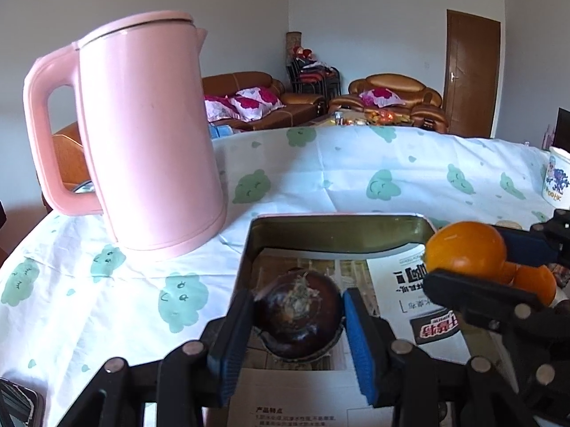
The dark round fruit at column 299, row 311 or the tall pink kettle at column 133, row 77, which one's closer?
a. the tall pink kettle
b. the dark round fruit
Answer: b
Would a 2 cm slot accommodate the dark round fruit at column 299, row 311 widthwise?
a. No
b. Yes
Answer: a
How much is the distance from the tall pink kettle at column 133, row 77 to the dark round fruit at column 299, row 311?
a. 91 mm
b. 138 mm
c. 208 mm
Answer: c
